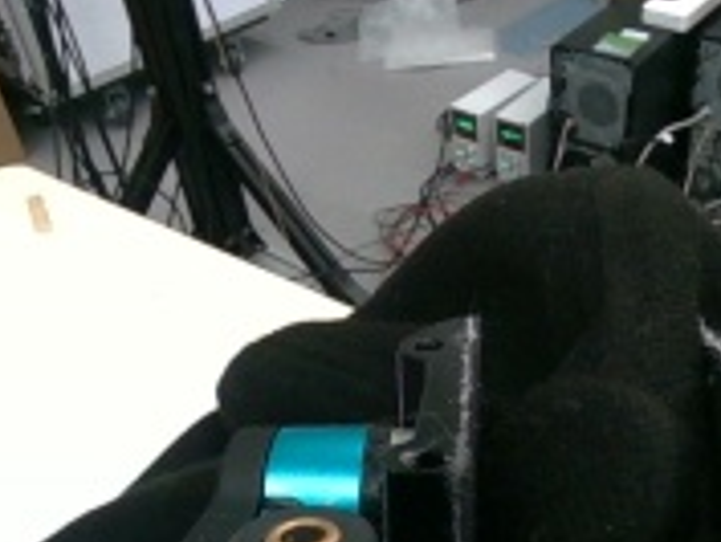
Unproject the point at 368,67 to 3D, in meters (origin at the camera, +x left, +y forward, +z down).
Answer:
(-0.032, 2.401, -0.532)

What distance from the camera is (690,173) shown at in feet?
5.291

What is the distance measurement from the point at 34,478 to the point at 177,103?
1.108 metres

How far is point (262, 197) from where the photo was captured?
1632mm

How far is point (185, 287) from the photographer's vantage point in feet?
2.025

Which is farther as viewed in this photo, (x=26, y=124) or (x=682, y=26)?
(x=26, y=124)

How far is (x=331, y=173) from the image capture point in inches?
78.64

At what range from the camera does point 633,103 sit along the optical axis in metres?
1.509

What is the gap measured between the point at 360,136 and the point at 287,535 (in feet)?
6.801

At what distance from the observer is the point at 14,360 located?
577 millimetres

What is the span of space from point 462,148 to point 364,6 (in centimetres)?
102.7

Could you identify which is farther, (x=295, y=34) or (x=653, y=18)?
(x=295, y=34)

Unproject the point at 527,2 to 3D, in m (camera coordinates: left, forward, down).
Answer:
(-0.498, 2.632, -0.790)

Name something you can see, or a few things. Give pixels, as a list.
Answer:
- black hat [588,470]

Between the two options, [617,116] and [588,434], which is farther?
[617,116]

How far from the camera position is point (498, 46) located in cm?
241.4

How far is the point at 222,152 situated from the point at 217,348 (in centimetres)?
108.5

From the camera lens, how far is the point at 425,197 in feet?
6.127
